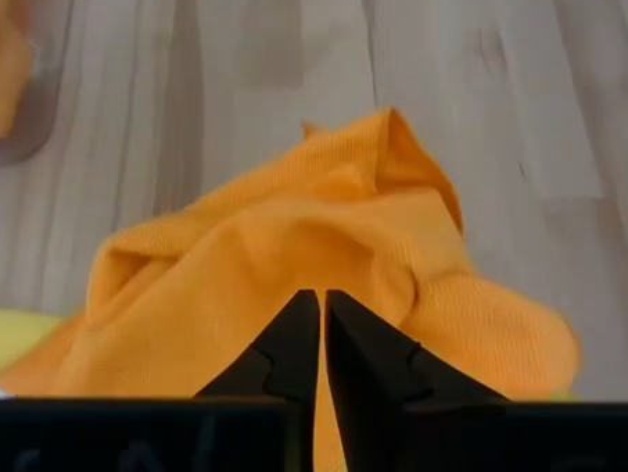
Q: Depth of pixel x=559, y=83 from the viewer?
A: Pixel x=559, y=83 lies at roughly 30.5 cm from the camera.
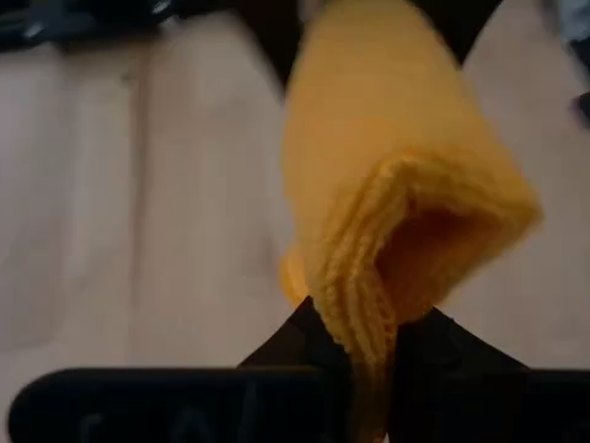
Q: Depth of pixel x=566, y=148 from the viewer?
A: Pixel x=566, y=148 lies at roughly 24.9 cm from the camera.
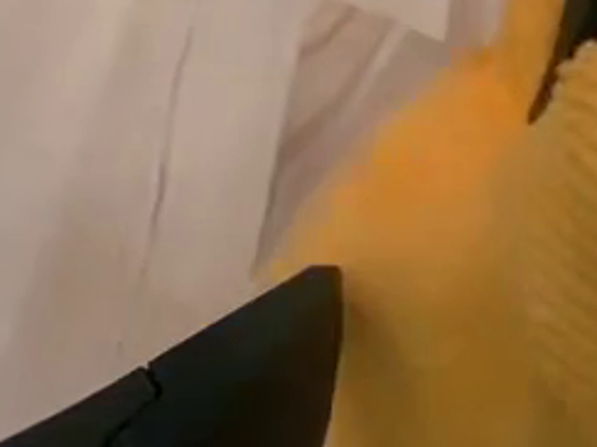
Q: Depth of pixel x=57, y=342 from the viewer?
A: Pixel x=57, y=342 lies at roughly 19.0 cm from the camera.
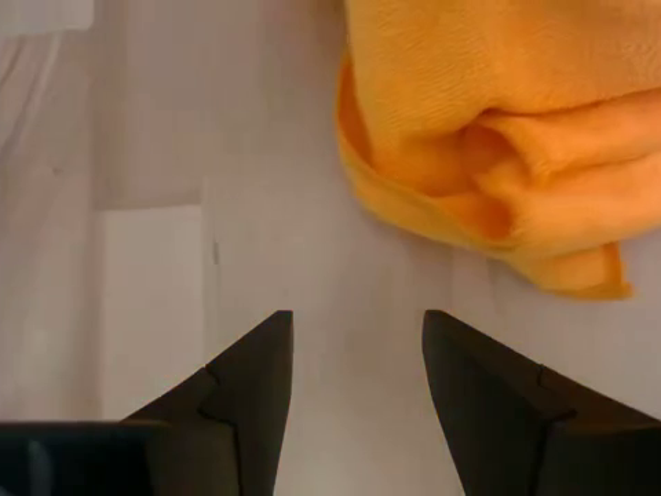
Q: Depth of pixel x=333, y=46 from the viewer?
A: Pixel x=333, y=46 lies at roughly 17.8 cm from the camera.
